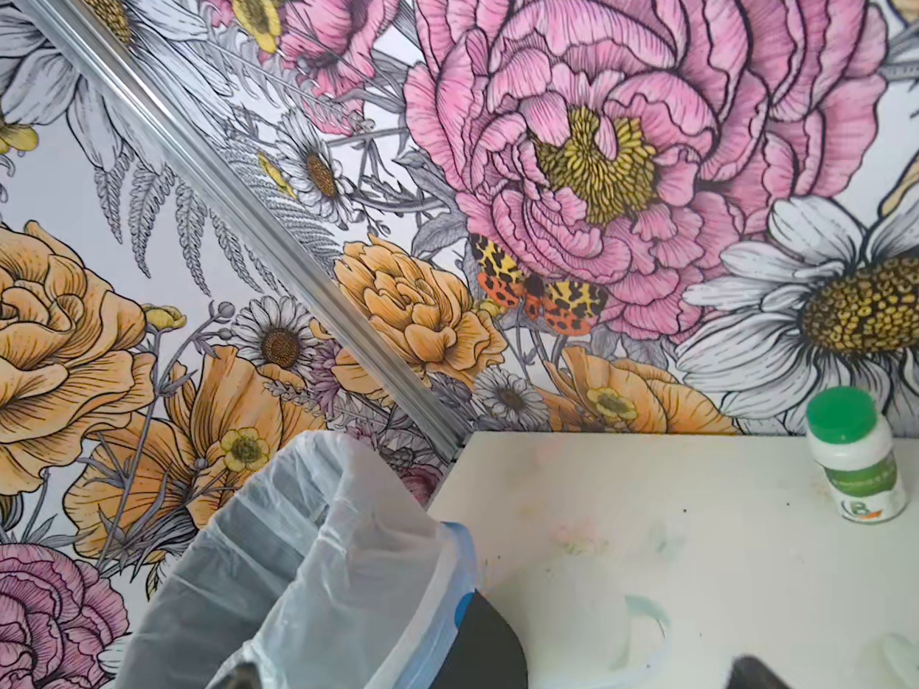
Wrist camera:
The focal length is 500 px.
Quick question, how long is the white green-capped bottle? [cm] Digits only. 10.7
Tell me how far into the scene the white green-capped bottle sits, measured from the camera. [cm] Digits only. 33.8
